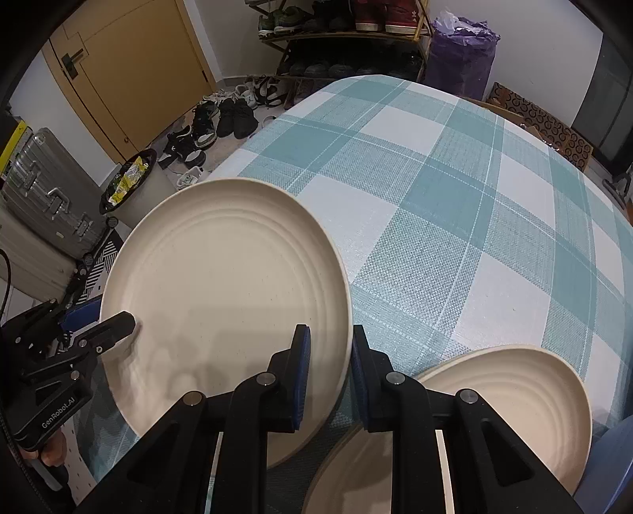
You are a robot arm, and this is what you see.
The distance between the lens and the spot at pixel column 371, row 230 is 6.8 inches.
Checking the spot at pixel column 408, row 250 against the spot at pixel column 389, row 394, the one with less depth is the spot at pixel column 389, row 394.
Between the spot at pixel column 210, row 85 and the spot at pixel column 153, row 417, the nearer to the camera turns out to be the spot at pixel column 153, row 417.
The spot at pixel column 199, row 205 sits 6.6 inches from the camera.
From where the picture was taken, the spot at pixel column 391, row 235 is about 6.6 inches away.
